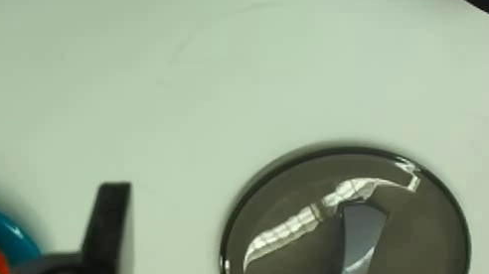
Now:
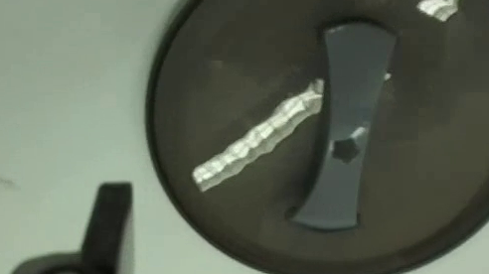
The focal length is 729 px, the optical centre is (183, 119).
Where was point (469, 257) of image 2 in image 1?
out of view
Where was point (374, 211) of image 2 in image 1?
out of view
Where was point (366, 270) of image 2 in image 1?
out of view
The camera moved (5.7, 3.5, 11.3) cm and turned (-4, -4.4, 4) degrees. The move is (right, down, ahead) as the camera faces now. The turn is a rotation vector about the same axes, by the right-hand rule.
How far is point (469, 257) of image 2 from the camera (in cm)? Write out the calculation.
Match in image 1: out of view, so can't triangulate
Estimated depth ≈ 23.7 cm
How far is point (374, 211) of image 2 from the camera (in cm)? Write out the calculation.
Match in image 1: out of view, so can't triangulate
Estimated depth ≈ 22.5 cm
